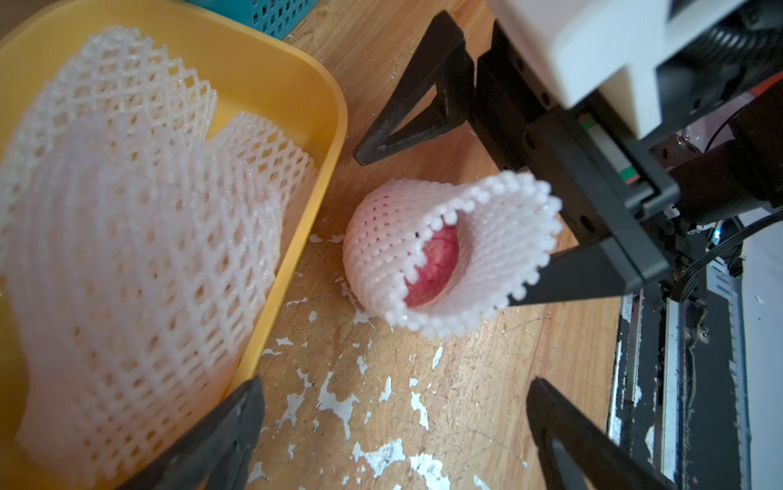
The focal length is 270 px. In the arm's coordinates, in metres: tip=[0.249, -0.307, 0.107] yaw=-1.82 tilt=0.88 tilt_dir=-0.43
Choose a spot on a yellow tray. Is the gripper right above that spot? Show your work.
Yellow tray: pixel (325, 98)
Going straight down, the gripper lands at: (365, 376)
Error right in the picture ≈ -0.038 m
Error up in the picture ≈ 0.151 m
Picture right, in the arm's axes = (cos(yaw), sin(yaw)) = (cos(-1.82), sin(-1.82)) = (-0.247, -0.969)
Picture up, in the arm's axes = (-sin(yaw), cos(yaw)) = (0.969, -0.247)
Move = error right × picture right + error up × picture up = -0.038 × (-0.247, -0.969) + 0.151 × (0.969, -0.247) = (0.156, 0.000) m
Target = tip + move = (0.249, -0.307) + (0.156, 0.000) = (0.405, -0.307) m
Length of the move = √(0.156² + 0.000²) = 0.156 m
Lined up (within 0.02 m)? 0.156 ≥ 0.02, so no
